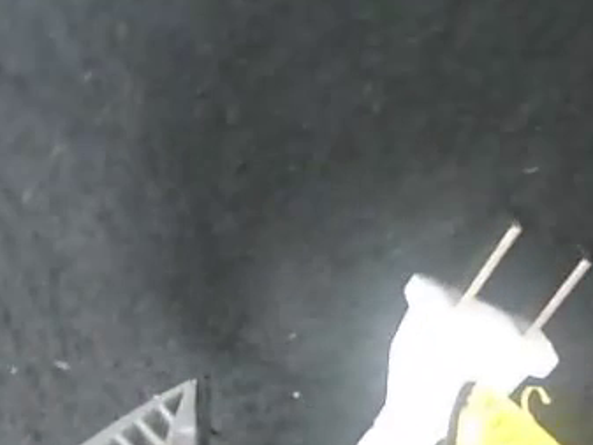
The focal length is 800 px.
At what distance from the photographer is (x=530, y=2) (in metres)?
0.12

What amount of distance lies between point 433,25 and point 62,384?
85mm

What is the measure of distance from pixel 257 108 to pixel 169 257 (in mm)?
28

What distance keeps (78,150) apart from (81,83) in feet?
0.03

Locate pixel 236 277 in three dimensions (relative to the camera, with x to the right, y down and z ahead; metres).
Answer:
(-0.010, 0.009, 0.130)

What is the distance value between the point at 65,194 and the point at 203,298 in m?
0.03

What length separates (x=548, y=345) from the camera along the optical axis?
13.3 centimetres

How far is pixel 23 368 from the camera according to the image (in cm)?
13.8

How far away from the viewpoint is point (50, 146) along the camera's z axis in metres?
0.12

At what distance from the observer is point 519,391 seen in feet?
0.45

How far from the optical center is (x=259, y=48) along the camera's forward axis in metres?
0.12

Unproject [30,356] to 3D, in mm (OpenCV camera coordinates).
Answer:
(-46, 23, 137)

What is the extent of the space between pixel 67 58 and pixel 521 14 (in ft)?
0.21

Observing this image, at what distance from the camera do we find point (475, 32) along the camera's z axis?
11.7 cm

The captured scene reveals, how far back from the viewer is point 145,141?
0.12 m

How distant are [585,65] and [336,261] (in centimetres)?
4.6

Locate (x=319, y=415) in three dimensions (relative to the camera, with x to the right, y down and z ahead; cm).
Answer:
(0.4, 3.4, 13.9)

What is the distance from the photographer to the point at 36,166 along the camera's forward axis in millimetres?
126
